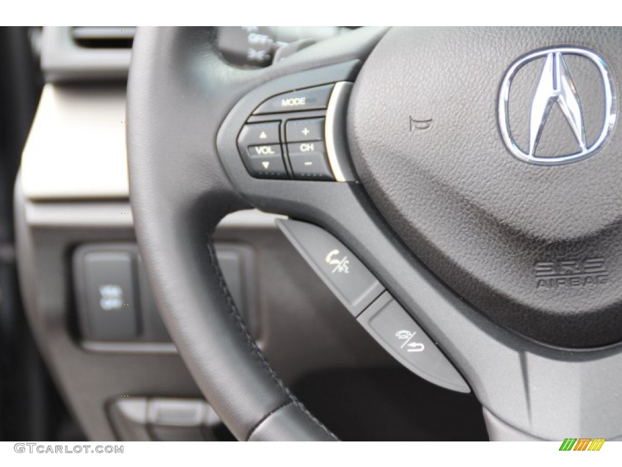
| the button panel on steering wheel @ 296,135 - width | 4cm |
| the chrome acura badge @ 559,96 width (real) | 5cm |
